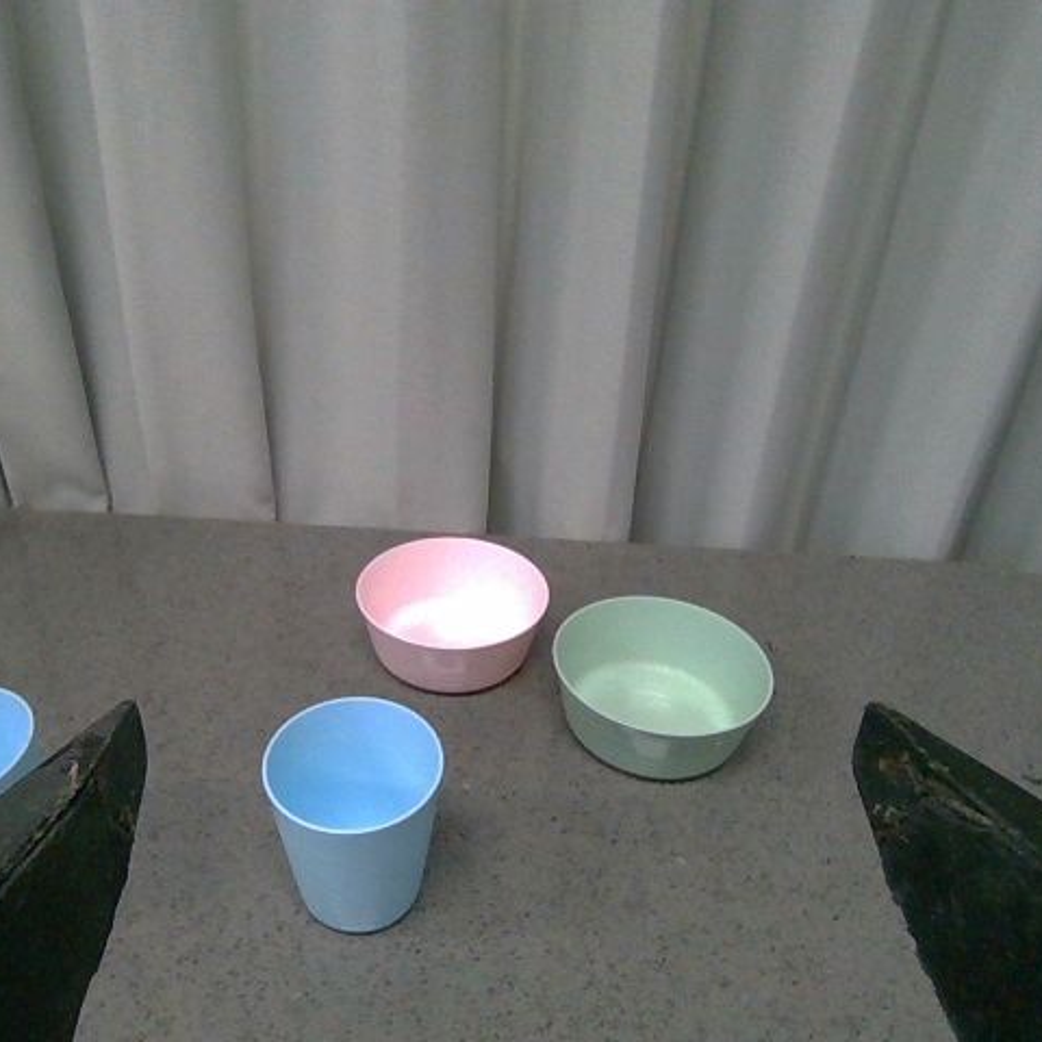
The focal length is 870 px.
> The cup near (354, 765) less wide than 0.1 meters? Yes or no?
yes
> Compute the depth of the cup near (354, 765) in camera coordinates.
41.0 centimeters
